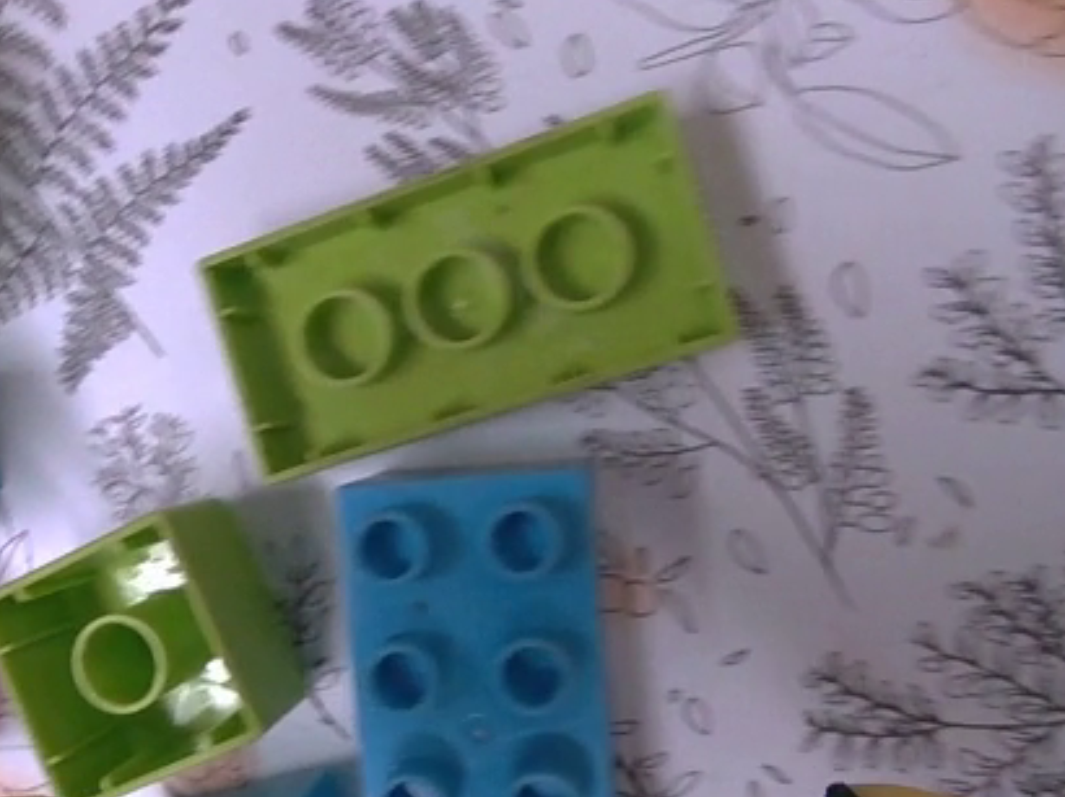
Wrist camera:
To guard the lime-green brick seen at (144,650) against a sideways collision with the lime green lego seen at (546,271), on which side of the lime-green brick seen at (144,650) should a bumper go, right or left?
right
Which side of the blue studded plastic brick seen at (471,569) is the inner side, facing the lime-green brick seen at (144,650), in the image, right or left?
left
